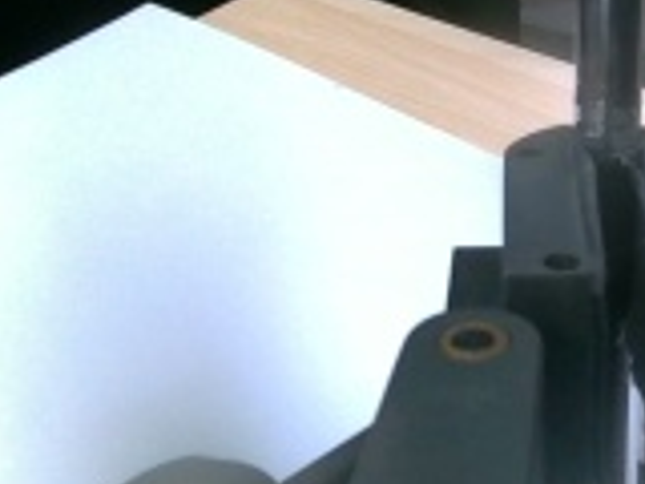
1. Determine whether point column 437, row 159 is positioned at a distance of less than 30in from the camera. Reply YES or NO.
YES
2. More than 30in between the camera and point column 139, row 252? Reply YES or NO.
NO
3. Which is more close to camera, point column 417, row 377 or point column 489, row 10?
point column 417, row 377
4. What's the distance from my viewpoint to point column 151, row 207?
about 15.8in
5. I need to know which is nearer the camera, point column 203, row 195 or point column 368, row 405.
point column 368, row 405
